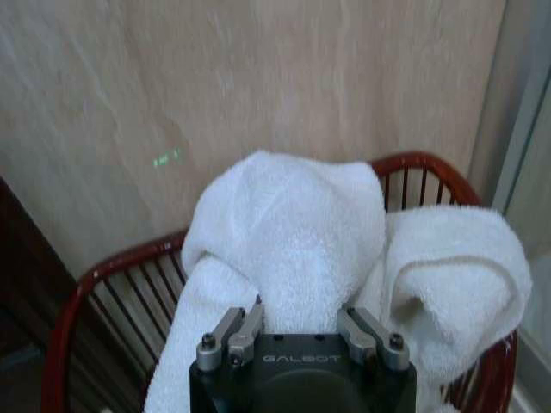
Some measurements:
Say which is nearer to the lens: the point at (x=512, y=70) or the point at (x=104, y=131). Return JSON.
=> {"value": "point at (x=104, y=131)"}
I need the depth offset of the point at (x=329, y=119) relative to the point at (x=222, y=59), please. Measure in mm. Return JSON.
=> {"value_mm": 45}
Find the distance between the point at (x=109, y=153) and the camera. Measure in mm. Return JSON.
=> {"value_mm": 247}
